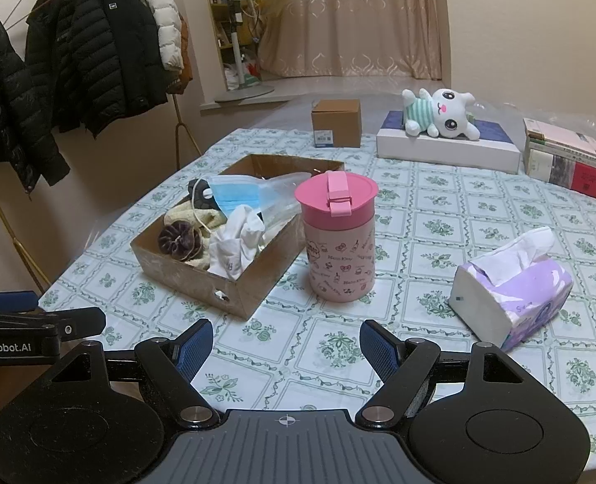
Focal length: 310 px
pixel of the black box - Not in frame
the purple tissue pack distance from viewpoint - 25 centimetres
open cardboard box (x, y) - <204, 283>
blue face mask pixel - <236, 196>
